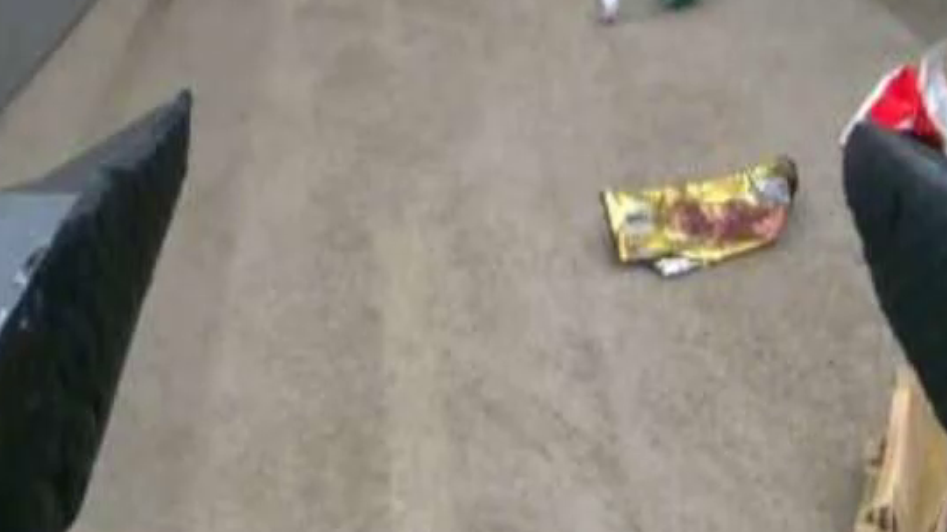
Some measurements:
(1) If I'm looking through this camera, how far away is the red-and-white packet?
Solution: Roughly 837 mm from the viewpoint.
(2) Could you tell me how long the gold wrapper at (688,225) is in the real world?
Solution: Around 165 mm long.
(3) how far away is the gold wrapper at (688,225) from the camera in this shot
Solution: I'd estimate 763 mm.
